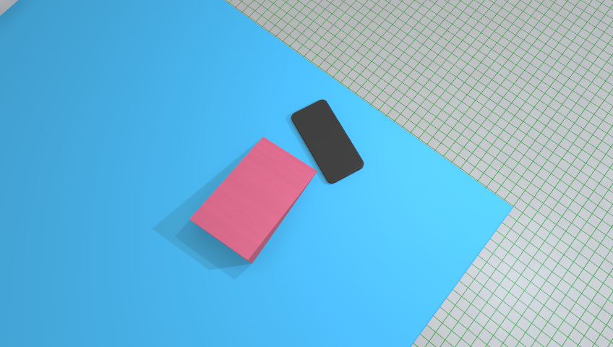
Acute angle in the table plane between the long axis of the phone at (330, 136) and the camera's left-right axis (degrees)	62 deg
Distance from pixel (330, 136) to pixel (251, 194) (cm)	17.2 cm
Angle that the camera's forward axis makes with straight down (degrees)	18 deg
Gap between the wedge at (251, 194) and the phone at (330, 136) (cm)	0.5 cm
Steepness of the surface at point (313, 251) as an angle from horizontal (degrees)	0 deg
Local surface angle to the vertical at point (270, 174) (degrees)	77 deg
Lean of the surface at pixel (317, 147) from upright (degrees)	90 deg
